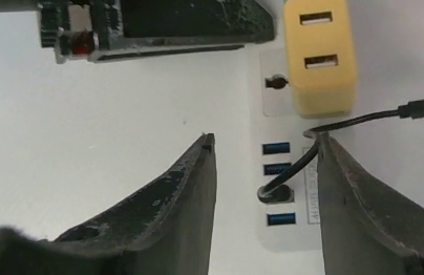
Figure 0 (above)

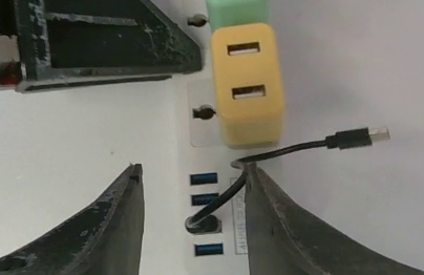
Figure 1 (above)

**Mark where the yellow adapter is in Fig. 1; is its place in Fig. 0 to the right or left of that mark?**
right

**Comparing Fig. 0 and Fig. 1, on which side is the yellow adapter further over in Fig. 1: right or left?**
left

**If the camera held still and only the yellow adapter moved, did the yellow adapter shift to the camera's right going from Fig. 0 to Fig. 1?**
no

